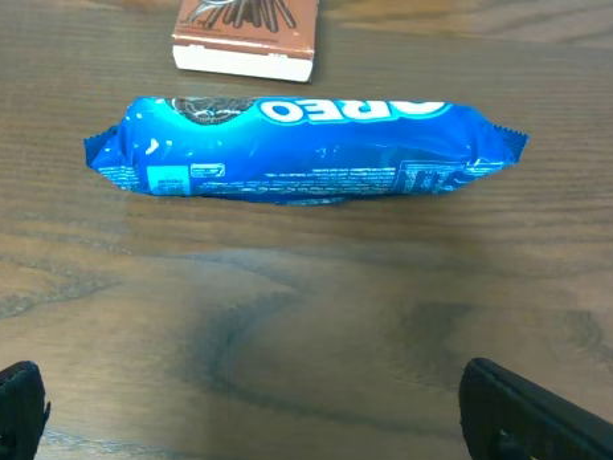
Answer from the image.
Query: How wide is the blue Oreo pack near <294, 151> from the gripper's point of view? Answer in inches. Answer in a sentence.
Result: The real width of the blue Oreo pack near <294, 151> is roughly 1.9 inches.
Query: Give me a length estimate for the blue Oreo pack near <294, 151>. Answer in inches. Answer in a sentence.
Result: At its longest, the blue Oreo pack near <294, 151> measures roughly 6.8 inches.
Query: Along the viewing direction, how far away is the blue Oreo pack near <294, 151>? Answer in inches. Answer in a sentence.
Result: From where the picture was taken, the blue Oreo pack near <294, 151> is about 6.9 inches away.
